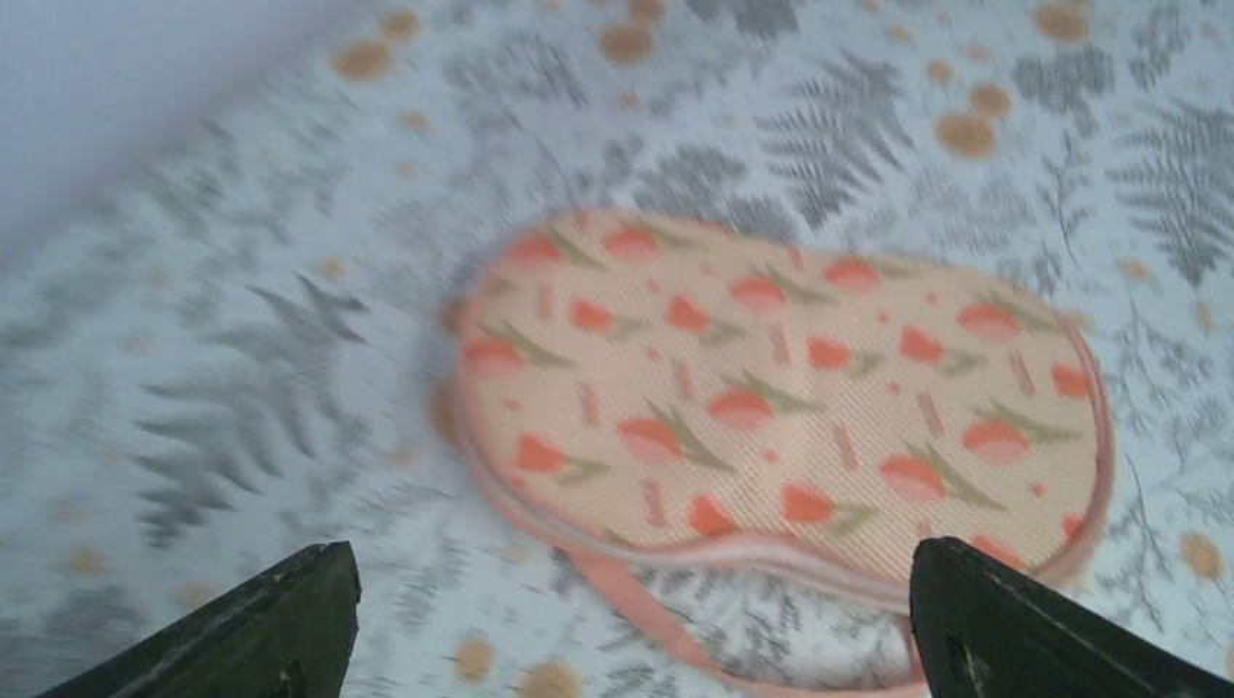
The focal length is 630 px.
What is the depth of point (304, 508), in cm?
30.7
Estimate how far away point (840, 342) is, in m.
0.316
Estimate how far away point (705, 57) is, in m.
0.437
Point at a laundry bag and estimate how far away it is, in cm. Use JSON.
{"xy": [755, 403], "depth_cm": 30.3}
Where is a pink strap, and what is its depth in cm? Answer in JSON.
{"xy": [606, 573], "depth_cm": 29.6}
